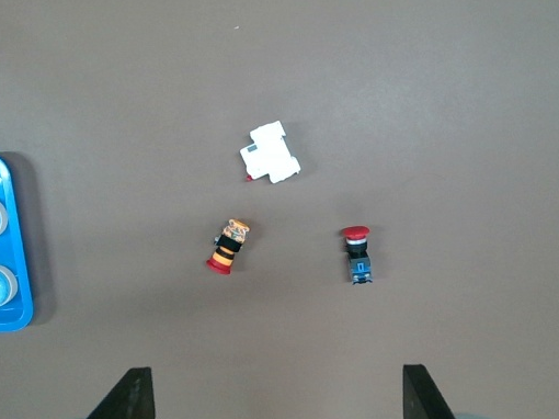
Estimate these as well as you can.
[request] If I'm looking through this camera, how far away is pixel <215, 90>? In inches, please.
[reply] 24.0
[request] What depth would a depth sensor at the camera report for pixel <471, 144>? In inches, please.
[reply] 23.4
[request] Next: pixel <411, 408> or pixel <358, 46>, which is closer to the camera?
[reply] pixel <411, 408>
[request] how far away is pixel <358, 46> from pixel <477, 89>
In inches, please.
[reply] 7.0
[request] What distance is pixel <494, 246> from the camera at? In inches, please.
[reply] 24.1
